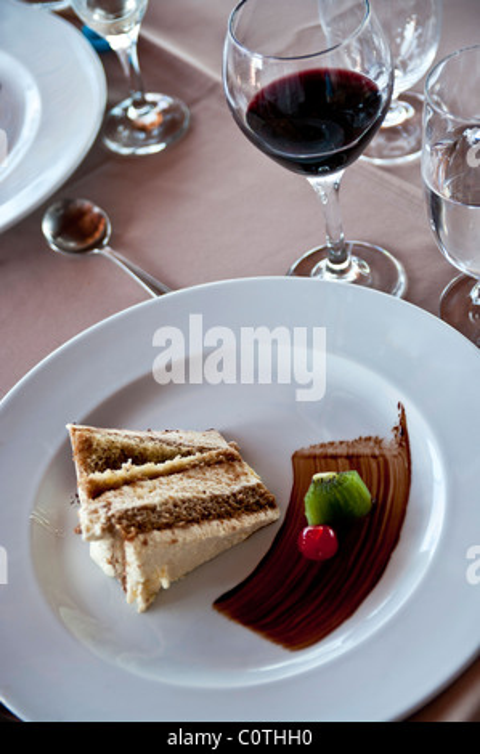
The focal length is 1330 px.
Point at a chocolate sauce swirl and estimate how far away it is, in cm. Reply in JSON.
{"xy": [358, 559], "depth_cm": 68.4}
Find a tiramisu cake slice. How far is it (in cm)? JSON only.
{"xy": [162, 502], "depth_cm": 71.7}
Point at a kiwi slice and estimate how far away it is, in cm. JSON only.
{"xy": [336, 499], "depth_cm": 69.2}
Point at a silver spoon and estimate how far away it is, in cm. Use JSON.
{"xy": [90, 238], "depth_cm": 88.2}
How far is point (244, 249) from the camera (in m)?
0.856
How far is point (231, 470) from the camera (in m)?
0.733
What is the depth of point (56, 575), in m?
0.711
